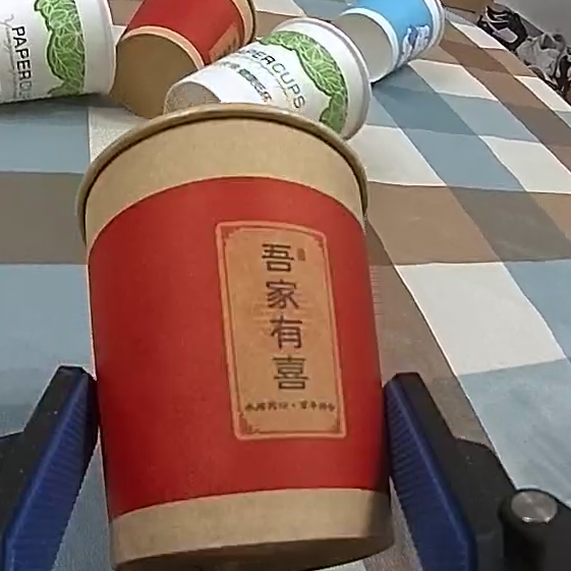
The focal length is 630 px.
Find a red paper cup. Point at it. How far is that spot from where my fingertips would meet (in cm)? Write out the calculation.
Where the fingertips would meet: at (241, 404), depth ≈ 13.1 cm
Red paper cup: at (239, 391), depth ≈ 10.9 cm
Forward = object depth - fingertip depth = 10.9 - 13.1 = -2.2 cm
Right of the fingertips ≈ 0.0 cm
Down from the fingertips ≈ -0.8 cm
Straight-line distance = sqrt(forward^2 + right^2 + down^2) = sqrt((-2.2)^2 + 0.0^2 + (-0.8)^2) = 2.3 cm
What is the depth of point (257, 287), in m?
0.12
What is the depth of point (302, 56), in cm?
32.7
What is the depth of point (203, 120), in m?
0.13
